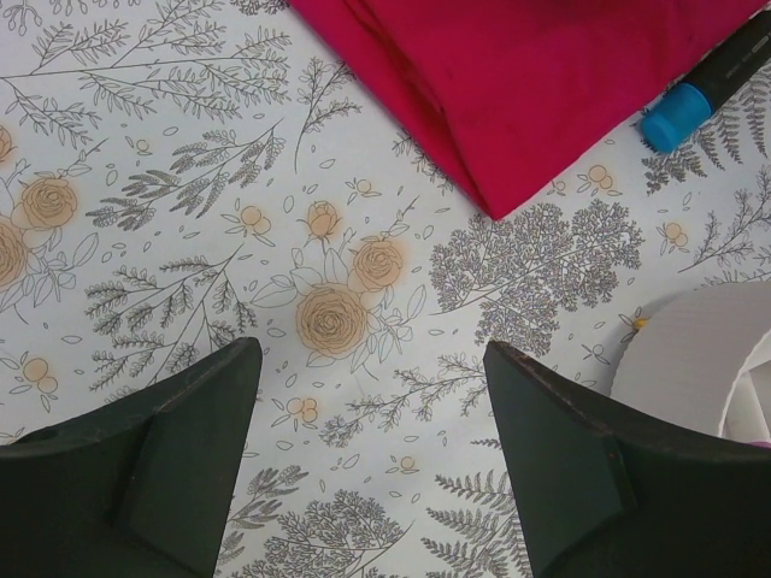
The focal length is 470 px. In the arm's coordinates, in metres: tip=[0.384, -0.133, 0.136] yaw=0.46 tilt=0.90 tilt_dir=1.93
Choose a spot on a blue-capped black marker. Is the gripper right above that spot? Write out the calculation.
Blue-capped black marker: at (718, 77)
Where the gripper would land: (347, 329)
Offset right in the picture ≈ 0.210 m
Offset up in the picture ≈ 0.144 m
Picture right, in the arm's axes = (cos(yaw), sin(yaw)) = (cos(0.46), sin(0.46)) = (0.896, 0.444)
Picture up, in the arm's axes = (-sin(yaw), cos(yaw)) = (-0.444, 0.896)
Move = offset right × picture right + offset up × picture up = 0.210 × (0.896, 0.444) + 0.144 × (-0.444, 0.896) = (0.124, 0.222) m
New position = tip + move = (0.384, -0.133) + (0.124, 0.222) = (0.508, 0.089) m
Distance to move = √(0.124² + 0.222²) = 0.254 m
Lined up (within 0.02 m)? 0.254 ≥ 0.02, so no
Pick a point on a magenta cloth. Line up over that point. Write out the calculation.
Magenta cloth: at (504, 87)
Where the gripper would land: (347, 329)
Offset right in the picture ≈ 0.080 m
Offset up in the picture ≈ 0.129 m
Picture right, in the arm's axes = (cos(yaw), sin(yaw)) = (cos(0.46), sin(0.46)) = (0.896, 0.444)
Picture up, in the arm's axes = (-sin(yaw), cos(yaw)) = (-0.444, 0.896)
Move = offset right × picture right + offset up × picture up = 0.080 × (0.896, 0.444) + 0.129 × (-0.444, 0.896) = (0.014, 0.151) m
New position = tip + move = (0.384, -0.133) + (0.014, 0.151) = (0.398, 0.018) m
Distance to move = √(0.014² + 0.151²) = 0.152 m
Lined up already (within 0.02 m)? 0.152 ≥ 0.02, so no
